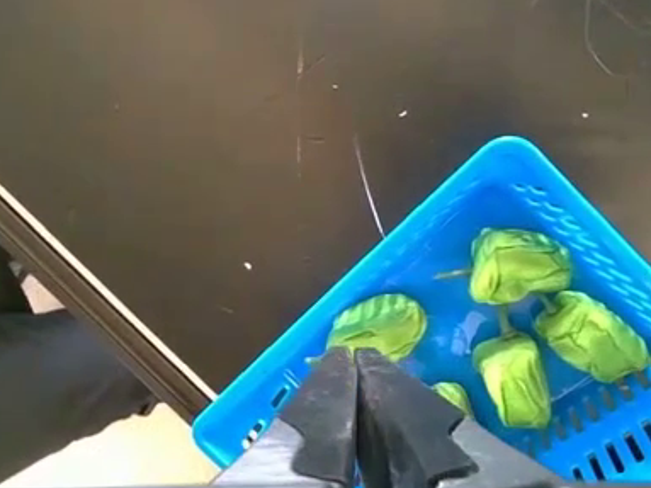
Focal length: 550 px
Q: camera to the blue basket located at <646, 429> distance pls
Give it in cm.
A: roughly 18.6 centimeters
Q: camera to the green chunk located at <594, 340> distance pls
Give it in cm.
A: roughly 19.2 centimeters
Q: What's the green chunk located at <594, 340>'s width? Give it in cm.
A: roughly 2.3 centimeters
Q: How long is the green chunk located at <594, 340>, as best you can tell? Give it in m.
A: roughly 0.036 meters
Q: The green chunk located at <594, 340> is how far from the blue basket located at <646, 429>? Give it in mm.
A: roughly 34 millimeters
